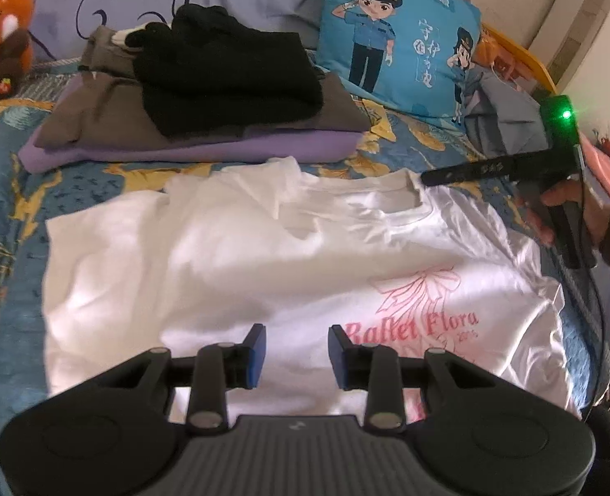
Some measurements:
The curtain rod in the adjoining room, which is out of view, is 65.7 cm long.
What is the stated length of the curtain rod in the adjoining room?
65.7 cm
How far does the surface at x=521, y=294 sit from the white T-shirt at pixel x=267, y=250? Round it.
around 29 cm
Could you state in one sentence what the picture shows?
The picture shows a black gripper in front of a white shirt laid out on a bed, with folded clothes behind it and a hand holding another black device at the right.
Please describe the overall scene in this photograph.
A white shirt with pink lettering is spread out on a blue patterned bed covering, with a pile of folded garments behind it. A black gripper is visible at the bottom of the view, and on the right a hand holds a black device with a glowing green light. A blue cushion with cartoon figures rests in the background.
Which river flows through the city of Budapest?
The Danube flows through Budapest.
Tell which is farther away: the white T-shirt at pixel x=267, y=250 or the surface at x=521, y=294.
the surface at x=521, y=294
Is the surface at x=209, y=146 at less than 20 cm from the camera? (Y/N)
N
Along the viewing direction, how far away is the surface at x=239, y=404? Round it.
around 16 cm
